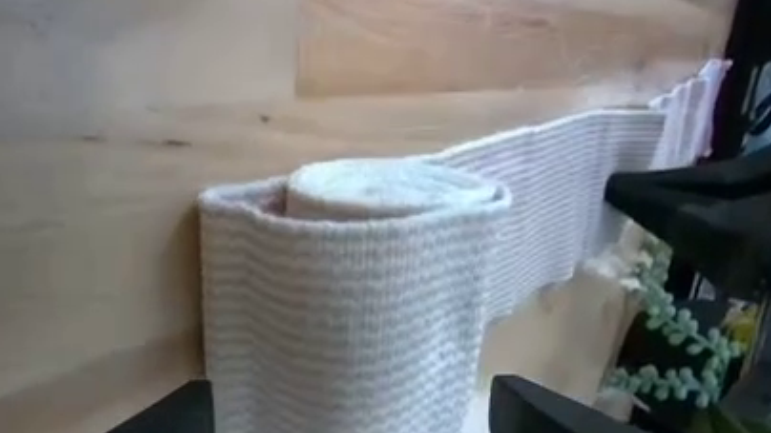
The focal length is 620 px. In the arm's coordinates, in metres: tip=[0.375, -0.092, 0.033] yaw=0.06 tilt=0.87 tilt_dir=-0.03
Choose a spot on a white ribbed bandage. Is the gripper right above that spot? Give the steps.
White ribbed bandage: pixel (359, 290)
Going straight down, the gripper lands at: (295, 379)
Offset right in the picture ≈ 0.007 m
Offset up in the picture ≈ 0.019 m
Picture right, in the arm's axes = (cos(yaw), sin(yaw)) = (cos(0.06), sin(0.06)) = (0.998, 0.060)
Picture up, in the arm's axes = (-sin(yaw), cos(yaw)) = (-0.060, 0.998)
Move = offset right × picture right + offset up × picture up = 0.007 × (0.998, 0.060) + 0.019 × (-0.060, 0.998) = (0.006, 0.019) m
New position = tip + move = (0.375, -0.092) + (0.006, 0.019) = (0.381, -0.073) m
Length of the move = √(0.006² + 0.019²) = 0.01992 m
Lined up (within 0.02 m)? 0.01992 < 0.02, so yes
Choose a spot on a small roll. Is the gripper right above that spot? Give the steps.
Small roll: pixel (329, 189)
Going straight down, the gripper lands at: (295, 379)
Offset right in the picture ≈ 0.022 m
Offset up in the picture ≈ 0.032 m
Picture right, in the arm's axes = (cos(yaw), sin(yaw)) = (cos(0.06), sin(0.06)) = (0.998, 0.060)
Picture up, in the arm's axes = (-sin(yaw), cos(yaw)) = (-0.060, 0.998)
Move = offset right × picture right + offset up × picture up = 0.022 × (0.998, 0.060) + 0.032 × (-0.060, 0.998) = (0.020, 0.033) m
New position = tip + move = (0.375, -0.092) + (0.020, 0.033) = (0.395, -0.059) m
Length of the move = √(0.020² + 0.033²) = 0.039 m
Lined up (within 0.02 m)? 0.039 ≥ 0.02, so no
